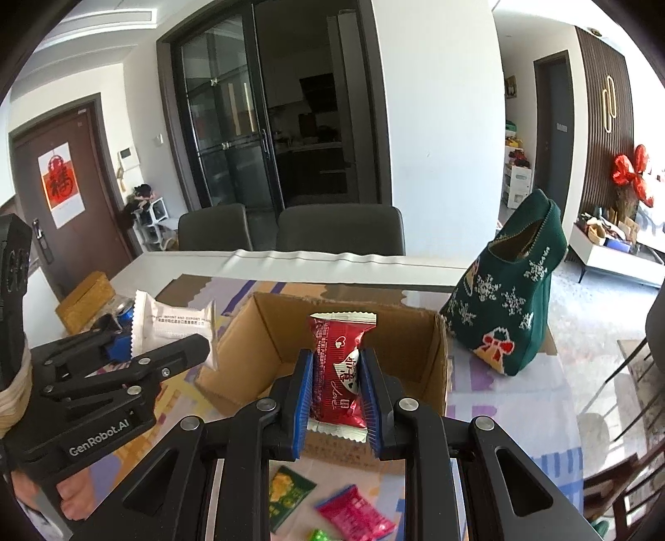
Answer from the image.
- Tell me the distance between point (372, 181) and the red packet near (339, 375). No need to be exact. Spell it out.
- fifty-nine inches
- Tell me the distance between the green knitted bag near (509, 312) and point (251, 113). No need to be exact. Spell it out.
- sixty-seven inches
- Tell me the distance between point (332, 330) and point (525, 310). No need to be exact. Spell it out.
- eleven inches
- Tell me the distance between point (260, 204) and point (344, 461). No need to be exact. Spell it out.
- sixty-nine inches
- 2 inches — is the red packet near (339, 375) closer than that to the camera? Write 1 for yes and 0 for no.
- 0
